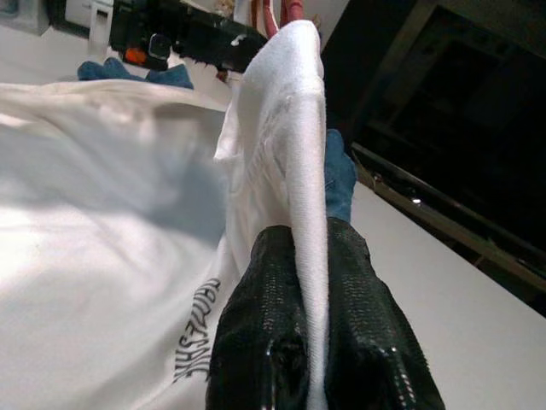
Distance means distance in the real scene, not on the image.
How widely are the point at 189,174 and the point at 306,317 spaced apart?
219mm

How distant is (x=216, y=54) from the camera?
0.213 meters

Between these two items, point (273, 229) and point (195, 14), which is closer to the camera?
point (273, 229)

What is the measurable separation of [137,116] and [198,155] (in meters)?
0.055

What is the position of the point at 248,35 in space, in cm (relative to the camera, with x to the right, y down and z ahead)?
(-1.5, -10.3, 20.9)

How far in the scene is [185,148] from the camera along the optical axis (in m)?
0.276

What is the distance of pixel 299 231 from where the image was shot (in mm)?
68

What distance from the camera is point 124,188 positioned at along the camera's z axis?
23.9 cm

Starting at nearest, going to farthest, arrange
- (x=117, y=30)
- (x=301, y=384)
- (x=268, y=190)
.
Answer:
(x=301, y=384) < (x=268, y=190) < (x=117, y=30)

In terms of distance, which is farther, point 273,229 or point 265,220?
point 265,220

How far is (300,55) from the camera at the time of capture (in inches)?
3.31

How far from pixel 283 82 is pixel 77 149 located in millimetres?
205

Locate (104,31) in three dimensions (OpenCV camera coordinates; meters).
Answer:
(-0.100, -0.102, 0.201)

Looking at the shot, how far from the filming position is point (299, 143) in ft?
0.233

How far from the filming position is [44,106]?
0.761 ft

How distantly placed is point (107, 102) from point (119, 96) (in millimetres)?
11

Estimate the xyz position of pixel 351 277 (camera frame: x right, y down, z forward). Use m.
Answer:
(0.015, 0.014, 0.064)

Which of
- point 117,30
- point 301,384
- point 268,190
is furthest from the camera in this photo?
point 117,30

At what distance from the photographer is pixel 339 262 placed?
0.067 metres

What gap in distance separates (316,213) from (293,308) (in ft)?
0.062

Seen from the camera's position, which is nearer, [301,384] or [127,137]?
[301,384]

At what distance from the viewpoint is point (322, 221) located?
68 mm

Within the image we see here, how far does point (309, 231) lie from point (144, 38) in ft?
0.624
